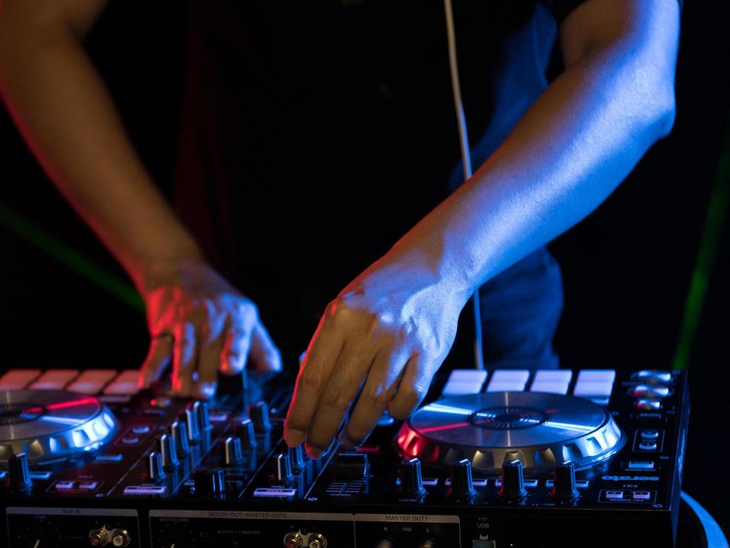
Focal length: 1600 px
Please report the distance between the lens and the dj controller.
97.1 centimeters
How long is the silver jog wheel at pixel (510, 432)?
14.1 centimeters
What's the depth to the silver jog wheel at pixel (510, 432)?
99.3 centimeters
